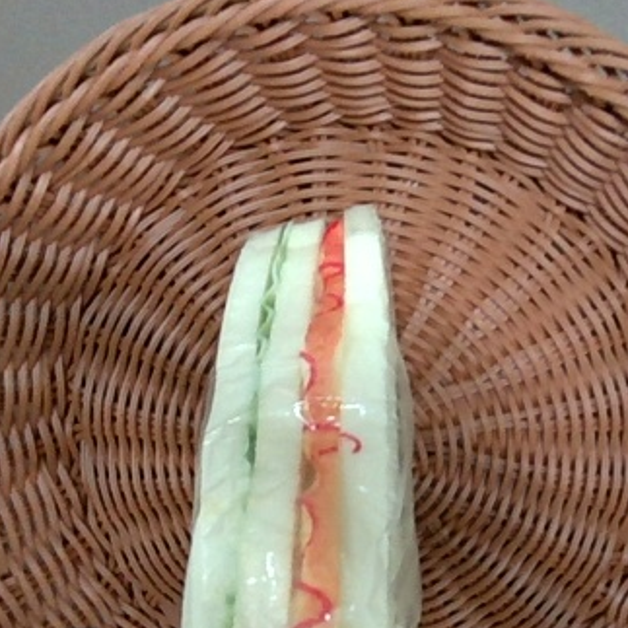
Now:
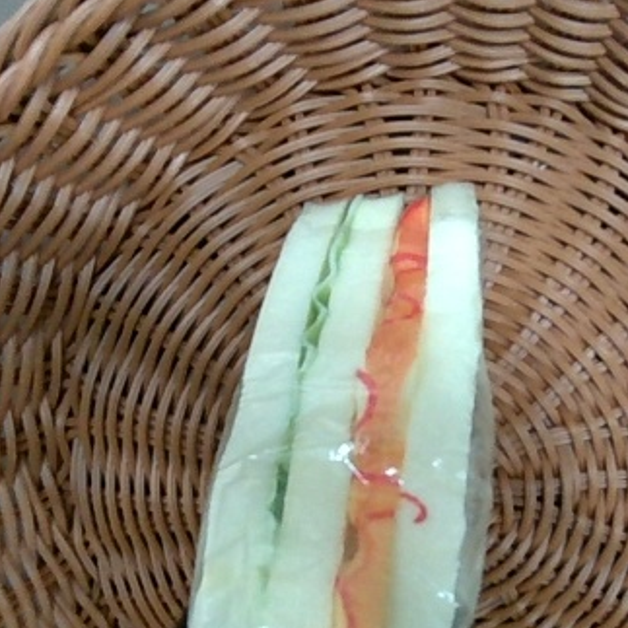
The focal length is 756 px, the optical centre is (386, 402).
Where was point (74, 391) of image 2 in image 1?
[77, 402]
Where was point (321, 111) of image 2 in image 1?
[241, 162]
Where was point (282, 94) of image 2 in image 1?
[209, 153]
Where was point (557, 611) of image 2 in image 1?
[474, 533]
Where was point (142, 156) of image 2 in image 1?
[108, 213]
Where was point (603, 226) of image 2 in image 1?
[467, 224]
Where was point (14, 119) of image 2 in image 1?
[7, 199]
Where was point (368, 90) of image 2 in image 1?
[275, 141]
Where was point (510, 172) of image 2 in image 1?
[390, 191]
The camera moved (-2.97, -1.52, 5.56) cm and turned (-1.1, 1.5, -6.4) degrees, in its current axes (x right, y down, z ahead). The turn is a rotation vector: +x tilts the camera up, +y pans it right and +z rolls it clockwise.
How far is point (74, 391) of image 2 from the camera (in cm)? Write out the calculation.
Match in image 1: (77, 402)
Lens distortion: small
Without the rotation = (77, 402) rotated by (1.1, -1.5, 6.4) degrees = (56, 351)
Shift in y = 351 − 391 = -40 px
Pixels from centre = 351 − 402 = -51 px
Depth = (focal length × move down − pixels from centre × move ahead) ÷ shift = (756 × (-1.52) − (-51) × 5.56) ÷ (-40) = (-1149.12 − (-283.56)) ÷ (-40) = -865.56 ÷ (-40) = 21.6 cm
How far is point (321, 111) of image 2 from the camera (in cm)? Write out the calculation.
Match in image 1: (241, 162)
Lens distortion: small
Without the rotation = (241, 162) rotated by (1.1, -1.5, 6.4) degrees = (248, 129)
Shift in x = 248 − 321 = -73 px
Pixels from centre = 248 − 386 = -138 px
Depth = (focal length × move right − pixels from centre × move ahead) ÷ shift = (756 × (-2.97) − (-138) × 5.56) ÷ (-73) = (-2245.32 − (-767.28)) ÷ (-73) = -1478.04 ÷ (-73) = 20.2 cm
